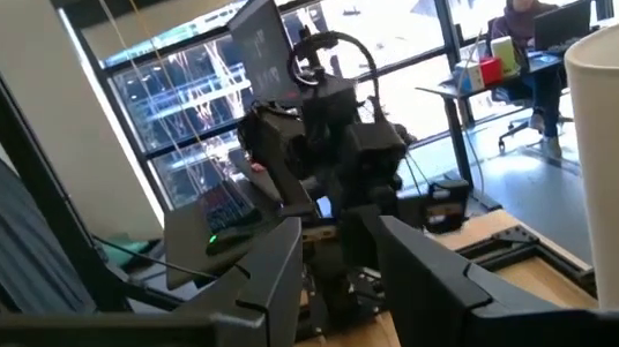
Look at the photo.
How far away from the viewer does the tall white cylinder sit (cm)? 21.8 cm
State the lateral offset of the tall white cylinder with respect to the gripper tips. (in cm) Right by 16.0 cm
